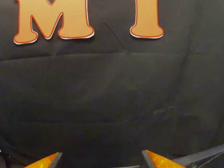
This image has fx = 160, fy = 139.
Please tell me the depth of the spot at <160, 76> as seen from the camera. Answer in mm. 745mm.
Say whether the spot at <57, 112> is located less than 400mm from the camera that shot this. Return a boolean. False
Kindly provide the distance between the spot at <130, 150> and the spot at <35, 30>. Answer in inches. 35.8in.
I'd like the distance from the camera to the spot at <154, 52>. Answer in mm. 708mm.
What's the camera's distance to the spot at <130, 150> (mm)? 869mm.
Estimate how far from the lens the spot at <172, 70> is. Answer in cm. 74.0cm.
